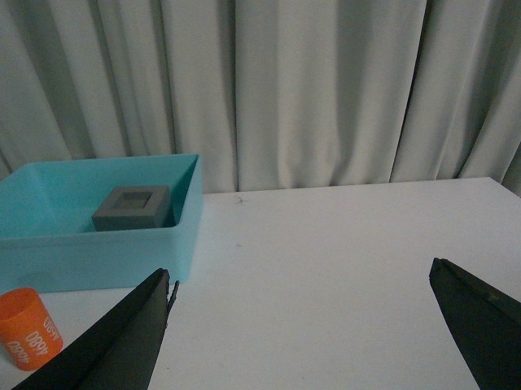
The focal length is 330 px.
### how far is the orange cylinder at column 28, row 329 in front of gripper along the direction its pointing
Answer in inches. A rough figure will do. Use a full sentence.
The gripper's remaining advance to be level with the orange cylinder at column 28, row 329 is 6 in.

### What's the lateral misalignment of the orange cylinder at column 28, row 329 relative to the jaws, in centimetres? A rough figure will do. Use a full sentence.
Centering the tool tip on the orange cylinder at column 28, row 329 calls for a sideways translation of 25 cm left.

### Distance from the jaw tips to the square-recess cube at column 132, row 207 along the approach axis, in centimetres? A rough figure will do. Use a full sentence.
The approach-axis offset between the TCP and the square-recess cube at column 132, row 207 is 33 cm.

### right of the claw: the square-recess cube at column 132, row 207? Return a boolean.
false

